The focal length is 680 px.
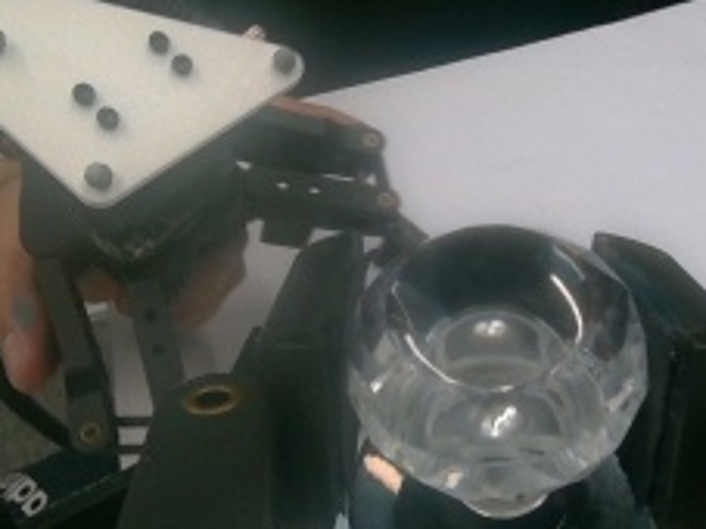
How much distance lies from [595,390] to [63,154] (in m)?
0.118

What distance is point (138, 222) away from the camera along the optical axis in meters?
0.192

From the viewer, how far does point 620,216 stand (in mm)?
346

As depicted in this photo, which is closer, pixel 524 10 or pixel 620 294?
pixel 620 294

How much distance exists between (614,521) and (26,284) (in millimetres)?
185

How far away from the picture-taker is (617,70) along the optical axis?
17.91 inches

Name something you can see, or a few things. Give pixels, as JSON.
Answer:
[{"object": "clear-knobbed stamp", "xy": [496, 365]}]

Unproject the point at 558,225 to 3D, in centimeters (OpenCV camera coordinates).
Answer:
(10.8, -2.0, 34.7)

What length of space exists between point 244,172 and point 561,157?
237mm

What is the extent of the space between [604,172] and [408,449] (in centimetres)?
33.8

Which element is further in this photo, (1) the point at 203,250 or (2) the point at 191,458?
(1) the point at 203,250

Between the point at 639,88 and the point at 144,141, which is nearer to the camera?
the point at 144,141

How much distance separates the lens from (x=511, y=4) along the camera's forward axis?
1185mm

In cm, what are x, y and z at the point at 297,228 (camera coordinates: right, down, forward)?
(-1.8, -1.2, 22.6)

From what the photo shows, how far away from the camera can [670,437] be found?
0.247 feet

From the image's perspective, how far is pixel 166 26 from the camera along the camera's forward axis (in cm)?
15.7

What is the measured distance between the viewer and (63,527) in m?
0.067

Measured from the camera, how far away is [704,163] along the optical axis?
0.371 metres
